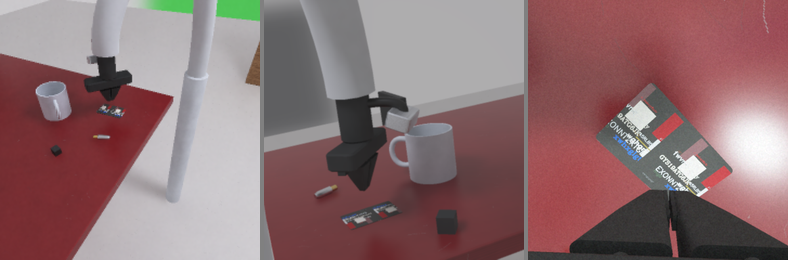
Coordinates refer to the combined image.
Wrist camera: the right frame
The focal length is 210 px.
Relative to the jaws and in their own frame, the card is 0 cm left, 1 cm up and 4 cm forward.
